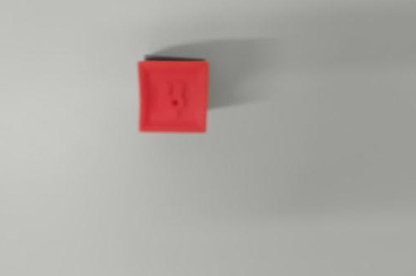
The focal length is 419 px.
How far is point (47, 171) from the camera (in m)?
0.454
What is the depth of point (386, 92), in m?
0.428
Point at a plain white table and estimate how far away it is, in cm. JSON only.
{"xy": [45, 191], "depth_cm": 46.0}
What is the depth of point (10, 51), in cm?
42.0
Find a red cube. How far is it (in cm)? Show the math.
Pixel: (173, 95)
Endpoints: (173, 57), (173, 131)
Size in pixels = 131 - 57 = 74 px
Physical size ≈ 5.6 cm
Distance = focal length · physical size / size in pixels = 419 · 5.6 / 74 = 31.7 cm
